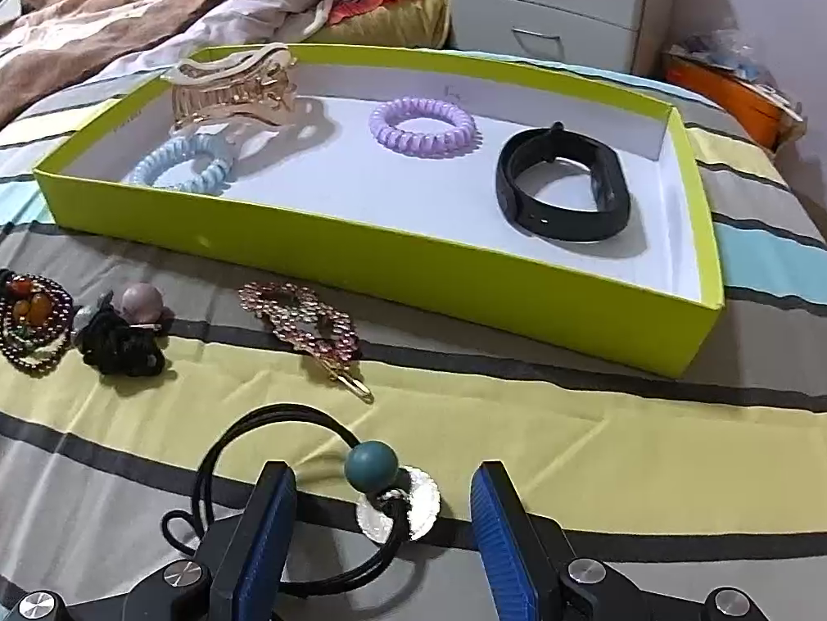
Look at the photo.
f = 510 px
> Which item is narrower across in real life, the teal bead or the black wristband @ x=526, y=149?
The teal bead
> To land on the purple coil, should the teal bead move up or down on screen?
Up
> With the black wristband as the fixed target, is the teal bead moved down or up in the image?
Up
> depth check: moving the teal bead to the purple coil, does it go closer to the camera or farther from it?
Farther
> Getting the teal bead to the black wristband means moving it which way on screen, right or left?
Right
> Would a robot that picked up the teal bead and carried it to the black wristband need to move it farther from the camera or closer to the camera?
Farther
